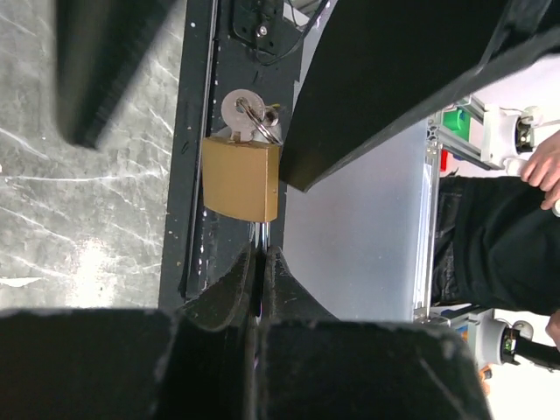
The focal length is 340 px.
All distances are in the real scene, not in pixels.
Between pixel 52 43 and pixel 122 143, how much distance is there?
0.091m

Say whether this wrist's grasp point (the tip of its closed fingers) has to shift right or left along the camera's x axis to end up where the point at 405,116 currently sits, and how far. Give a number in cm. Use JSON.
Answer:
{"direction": "right", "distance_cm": 4.1}

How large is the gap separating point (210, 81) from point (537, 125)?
2.745 ft

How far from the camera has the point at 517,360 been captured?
820mm

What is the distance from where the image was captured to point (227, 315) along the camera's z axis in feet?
0.249

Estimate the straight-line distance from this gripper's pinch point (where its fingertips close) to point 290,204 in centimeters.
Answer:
30.0

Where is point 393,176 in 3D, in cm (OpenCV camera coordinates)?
(20.7, -6.5, 61.9)

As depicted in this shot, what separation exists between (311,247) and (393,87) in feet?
1.295

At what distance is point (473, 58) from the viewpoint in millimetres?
79

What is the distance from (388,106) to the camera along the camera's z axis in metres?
0.093

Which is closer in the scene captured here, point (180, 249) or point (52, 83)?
point (52, 83)

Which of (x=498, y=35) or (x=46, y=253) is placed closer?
(x=498, y=35)

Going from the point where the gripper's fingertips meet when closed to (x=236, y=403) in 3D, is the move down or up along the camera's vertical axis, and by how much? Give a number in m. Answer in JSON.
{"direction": "down", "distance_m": 0.022}

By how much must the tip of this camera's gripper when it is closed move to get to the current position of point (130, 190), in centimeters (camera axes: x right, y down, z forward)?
(-13.1, -3.8, 16.6)

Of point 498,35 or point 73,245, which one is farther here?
point 73,245

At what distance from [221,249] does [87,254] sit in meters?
0.134

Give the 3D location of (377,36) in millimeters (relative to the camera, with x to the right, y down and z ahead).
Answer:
(28, -49, 95)

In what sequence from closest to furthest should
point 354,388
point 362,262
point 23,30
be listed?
point 354,388 → point 23,30 → point 362,262

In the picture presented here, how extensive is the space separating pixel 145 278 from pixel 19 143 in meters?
0.152

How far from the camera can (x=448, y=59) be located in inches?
3.23

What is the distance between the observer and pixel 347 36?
0.102 meters

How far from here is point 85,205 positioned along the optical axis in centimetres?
29.0

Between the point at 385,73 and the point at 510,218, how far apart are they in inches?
34.74

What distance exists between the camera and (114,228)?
307mm

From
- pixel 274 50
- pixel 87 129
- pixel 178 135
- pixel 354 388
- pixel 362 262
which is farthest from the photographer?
pixel 362 262

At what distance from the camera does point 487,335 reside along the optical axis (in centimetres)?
85.9

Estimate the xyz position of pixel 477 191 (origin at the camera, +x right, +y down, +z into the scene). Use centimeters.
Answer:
(52.2, -5.5, 89.3)
